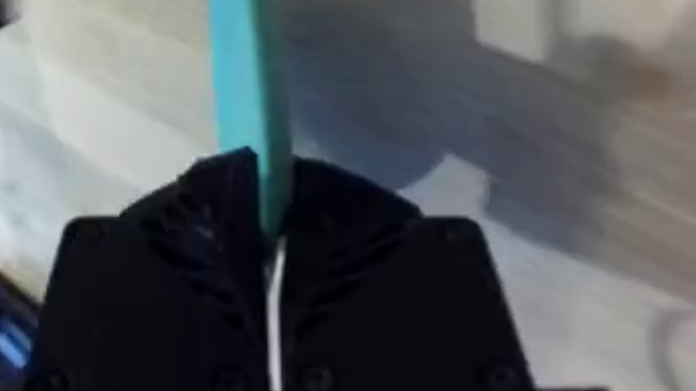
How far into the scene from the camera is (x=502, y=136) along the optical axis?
230mm

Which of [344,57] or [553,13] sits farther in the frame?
[344,57]

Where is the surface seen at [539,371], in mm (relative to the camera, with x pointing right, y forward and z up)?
(63, 267, -59)

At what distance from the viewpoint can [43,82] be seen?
0.364 meters

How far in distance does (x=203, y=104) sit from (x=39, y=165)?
15.7 cm

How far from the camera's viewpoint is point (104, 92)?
0.337 meters

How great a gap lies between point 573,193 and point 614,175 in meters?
0.014

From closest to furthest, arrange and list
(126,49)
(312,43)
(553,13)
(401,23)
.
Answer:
(553,13), (401,23), (312,43), (126,49)

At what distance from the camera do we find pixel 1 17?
238mm

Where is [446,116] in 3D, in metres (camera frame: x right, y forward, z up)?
(0.031, 0.238, 0.025)

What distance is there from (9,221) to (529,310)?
34.4 centimetres

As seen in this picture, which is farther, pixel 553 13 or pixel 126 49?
pixel 126 49

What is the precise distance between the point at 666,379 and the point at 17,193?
1.177 ft

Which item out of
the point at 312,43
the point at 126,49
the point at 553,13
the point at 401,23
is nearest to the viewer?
the point at 553,13

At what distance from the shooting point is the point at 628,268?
0.750 feet

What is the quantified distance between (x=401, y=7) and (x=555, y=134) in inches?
2.33

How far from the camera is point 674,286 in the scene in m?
0.223

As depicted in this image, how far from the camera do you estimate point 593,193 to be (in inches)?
8.78

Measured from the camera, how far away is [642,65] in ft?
0.647

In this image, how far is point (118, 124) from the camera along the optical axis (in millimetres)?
342

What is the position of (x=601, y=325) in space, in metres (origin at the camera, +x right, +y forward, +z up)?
(0.077, 0.244, -0.039)

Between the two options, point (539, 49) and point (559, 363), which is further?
point (559, 363)

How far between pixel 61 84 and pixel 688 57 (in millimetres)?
281
